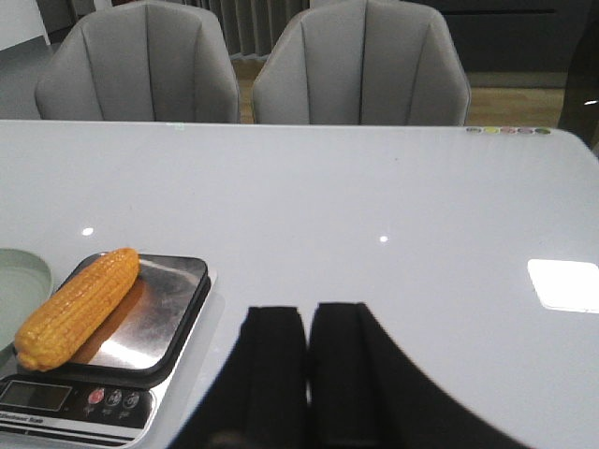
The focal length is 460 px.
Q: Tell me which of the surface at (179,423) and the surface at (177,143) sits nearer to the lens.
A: The surface at (179,423)
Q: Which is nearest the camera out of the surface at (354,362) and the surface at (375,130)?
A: The surface at (354,362)
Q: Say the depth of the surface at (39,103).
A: 108.1 cm
